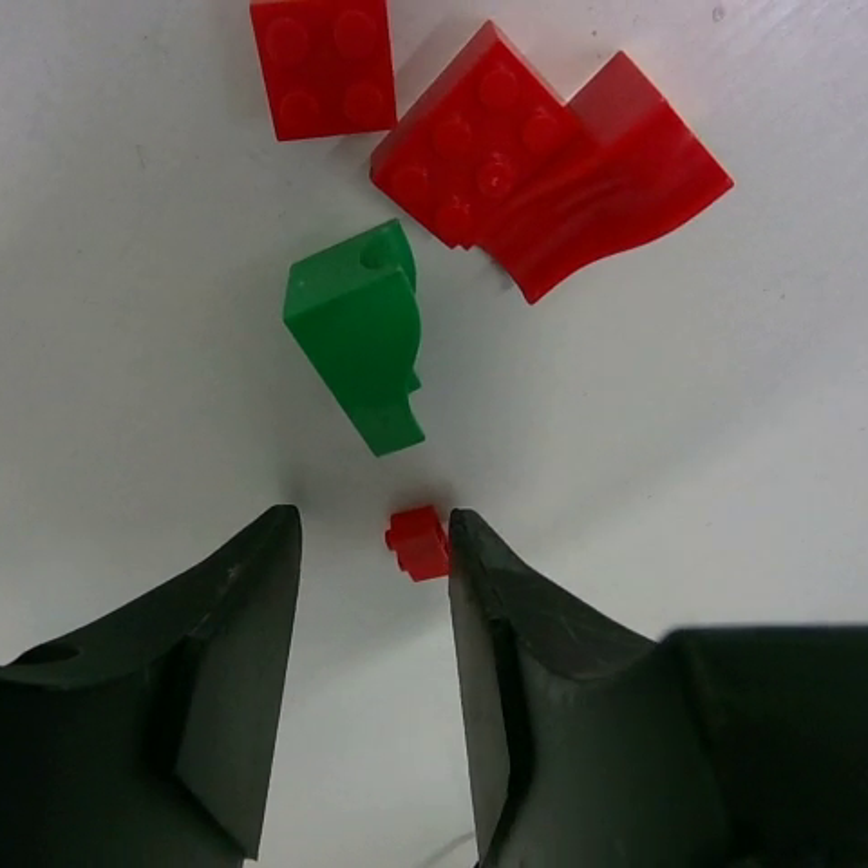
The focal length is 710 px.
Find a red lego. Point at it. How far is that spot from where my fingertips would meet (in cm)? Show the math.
Where the fingertips would meet: pixel (371, 521), depth ≈ 14.9 cm
Red lego: pixel (324, 49), depth ≈ 8.6 cm
Forward = object depth - fingertip depth = 8.6 - 14.9 = -6.3 cm
Right of the fingertips ≈ -0.3 cm
Down from the fingertips ≈ -6.5 cm
Straight-line distance = sqrt(forward^2 + right^2 + down^2) = sqrt((-6.3)^2 + (-0.3)^2 + (-6.5)^2) = 9.1 cm
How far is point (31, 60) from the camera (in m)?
0.09
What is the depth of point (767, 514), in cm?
16.1
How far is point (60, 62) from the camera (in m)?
0.09
